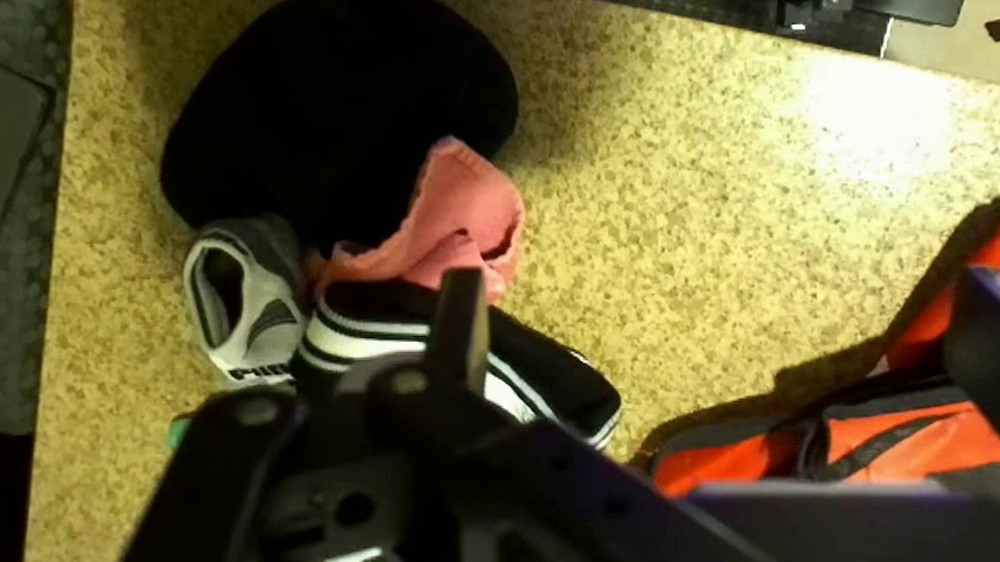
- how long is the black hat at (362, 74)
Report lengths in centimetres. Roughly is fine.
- 20 centimetres, roughly.
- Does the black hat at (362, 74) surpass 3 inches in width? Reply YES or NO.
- YES
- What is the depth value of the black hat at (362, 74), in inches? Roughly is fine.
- Somewhere near 18 inches.
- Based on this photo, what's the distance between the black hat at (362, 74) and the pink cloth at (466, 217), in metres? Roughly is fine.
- I get 0.10 metres.
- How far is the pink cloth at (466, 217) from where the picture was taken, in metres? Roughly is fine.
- Approximately 0.50 metres.
